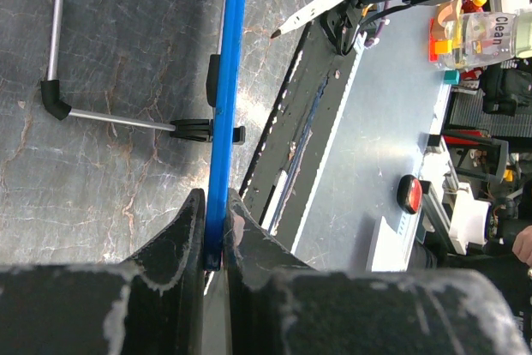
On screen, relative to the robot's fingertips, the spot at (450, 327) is lower.
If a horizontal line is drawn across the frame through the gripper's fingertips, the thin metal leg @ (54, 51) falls above it.
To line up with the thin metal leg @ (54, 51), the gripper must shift left.
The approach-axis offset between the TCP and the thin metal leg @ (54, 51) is 11 centimeters.
